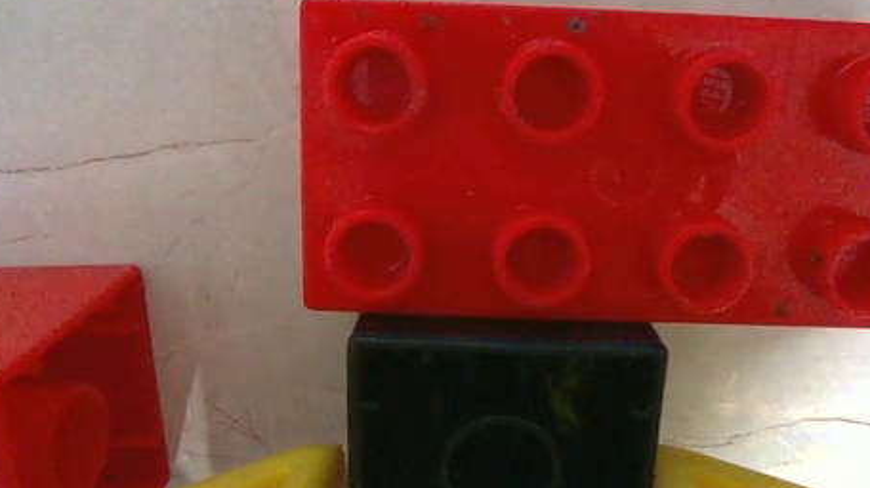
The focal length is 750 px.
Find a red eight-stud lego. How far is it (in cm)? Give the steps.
Pixel: (624, 185)
Edges: (614, 318), (629, 10)
Apparent size = sqrt((629 - 614)^2 + (318 - 10)^2) = 308 px
True size ≈ 3.1 cm
Depth = focal length * true size / apparent size = 750 * 3.1 / 308 = 7.5 cm
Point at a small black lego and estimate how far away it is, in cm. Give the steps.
Pixel: (502, 464)
Edges: (349, 459), (653, 470)
Apparent size = sqrt((653 - 349)^2 + (470 - 459)^2) = 304 px
True size ≈ 3.1 cm
Depth = focal length * true size / apparent size = 750 * 3.1 / 304 = 7.6 cm
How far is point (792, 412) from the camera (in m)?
0.102
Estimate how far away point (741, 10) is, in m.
0.089
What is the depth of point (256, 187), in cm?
9.3
